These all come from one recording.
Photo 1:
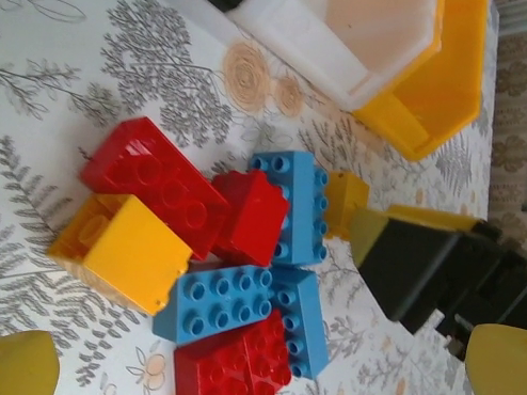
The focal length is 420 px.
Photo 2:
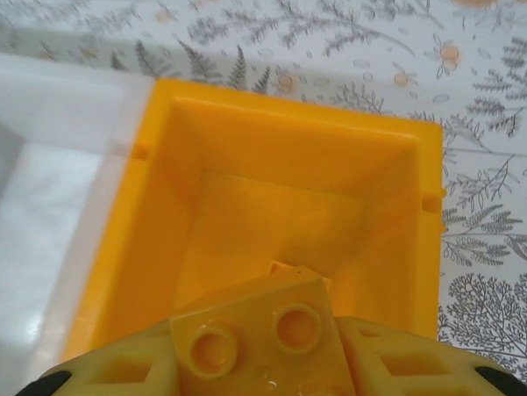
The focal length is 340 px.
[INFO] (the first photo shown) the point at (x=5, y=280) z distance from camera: 14.9 cm
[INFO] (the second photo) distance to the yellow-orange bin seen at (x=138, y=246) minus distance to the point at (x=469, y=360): 6.6 cm
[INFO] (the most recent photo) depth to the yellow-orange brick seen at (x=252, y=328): 7.0 cm
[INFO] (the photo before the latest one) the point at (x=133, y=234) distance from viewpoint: 15.5 cm
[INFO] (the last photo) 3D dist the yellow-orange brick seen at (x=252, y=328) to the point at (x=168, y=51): 22.6 cm
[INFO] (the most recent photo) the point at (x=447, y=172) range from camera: 21.2 cm
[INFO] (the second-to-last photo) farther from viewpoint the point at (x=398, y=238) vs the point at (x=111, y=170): the point at (x=398, y=238)
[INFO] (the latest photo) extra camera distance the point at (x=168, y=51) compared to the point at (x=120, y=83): 10.0 cm
